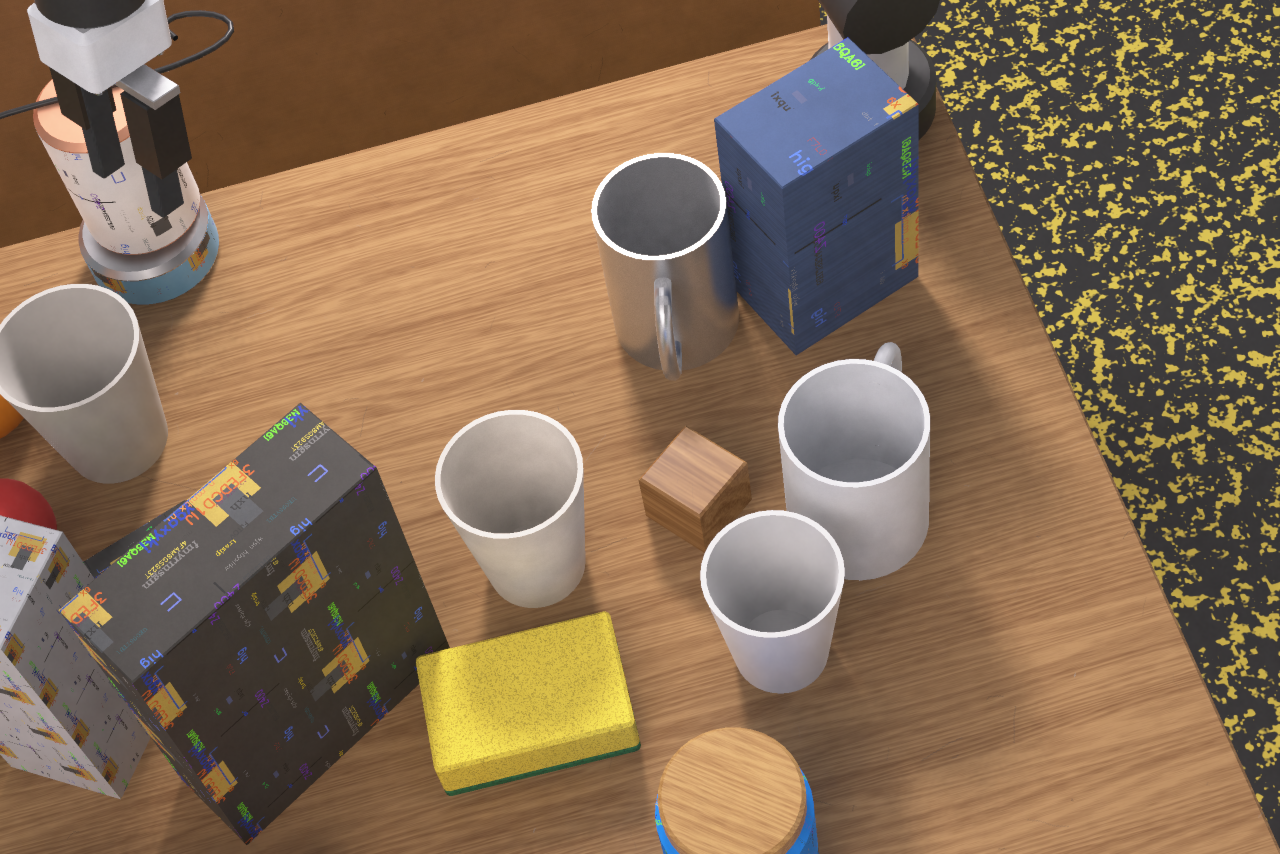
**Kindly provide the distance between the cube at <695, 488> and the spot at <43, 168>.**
About 0.76 metres.

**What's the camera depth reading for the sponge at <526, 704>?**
About 1.18 metres.

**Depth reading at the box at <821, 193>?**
About 1.21 metres.

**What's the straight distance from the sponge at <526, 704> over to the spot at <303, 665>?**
About 0.13 metres.

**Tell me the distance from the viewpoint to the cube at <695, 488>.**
About 1.23 metres.

